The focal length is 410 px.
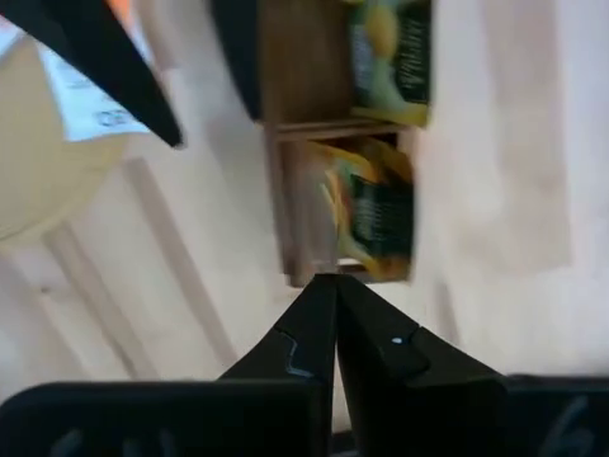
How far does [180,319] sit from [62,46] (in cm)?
26.3

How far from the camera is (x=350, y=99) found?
24.5cm

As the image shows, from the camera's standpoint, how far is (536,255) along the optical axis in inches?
11.60

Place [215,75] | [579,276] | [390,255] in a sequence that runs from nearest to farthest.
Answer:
[390,255] → [215,75] → [579,276]

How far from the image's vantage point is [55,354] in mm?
339

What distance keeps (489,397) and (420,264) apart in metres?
0.27

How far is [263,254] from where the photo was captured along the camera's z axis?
299mm

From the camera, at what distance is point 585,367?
0.33 meters

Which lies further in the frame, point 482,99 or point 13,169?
point 13,169

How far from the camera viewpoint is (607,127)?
0.845ft

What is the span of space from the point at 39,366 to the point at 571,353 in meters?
0.44

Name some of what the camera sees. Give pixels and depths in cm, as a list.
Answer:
- box (293, 191): 23.2 cm

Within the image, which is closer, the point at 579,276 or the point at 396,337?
the point at 396,337

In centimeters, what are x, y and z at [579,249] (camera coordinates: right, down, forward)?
(19.4, 1.5, 29.1)

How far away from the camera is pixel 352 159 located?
8.25 inches

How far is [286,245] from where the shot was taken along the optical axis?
9.47 inches

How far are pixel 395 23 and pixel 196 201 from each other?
0.17m

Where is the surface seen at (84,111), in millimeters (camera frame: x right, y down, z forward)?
(-135, -72, 252)
